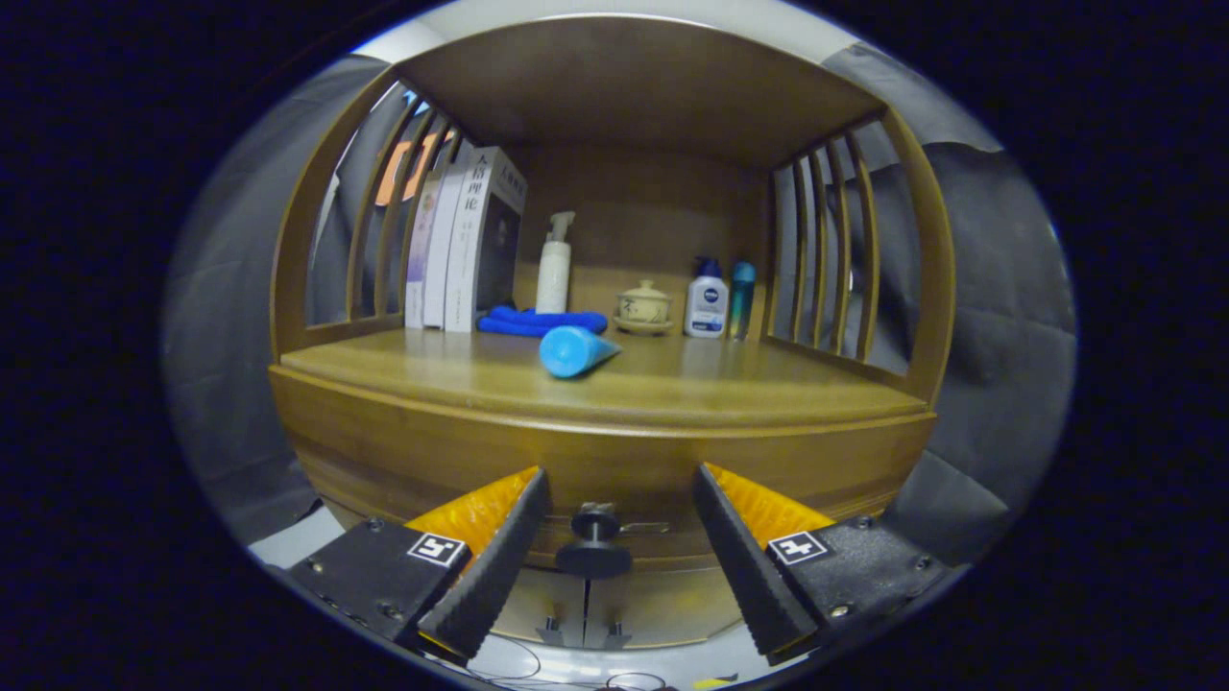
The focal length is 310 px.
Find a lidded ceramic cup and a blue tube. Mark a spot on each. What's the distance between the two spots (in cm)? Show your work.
Lidded ceramic cup: pixel (642, 308), depth ≈ 39.9 cm
Blue tube: pixel (574, 350), depth ≈ 17.8 cm
Difference across the image ≈ 8.1 cm
Depth difference = 39.9 − 17.8 = 22.1 cm
Total distance = √(difference across the image² + depth difference²) = √(8.1² + 22.1²) = 23.5 cm
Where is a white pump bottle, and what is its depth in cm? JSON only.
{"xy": [554, 267], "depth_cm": 40.9}
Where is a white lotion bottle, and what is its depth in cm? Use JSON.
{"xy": [707, 302], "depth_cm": 43.9}
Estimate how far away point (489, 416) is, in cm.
13.1
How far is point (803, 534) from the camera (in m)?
0.066
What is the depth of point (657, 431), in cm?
13.5
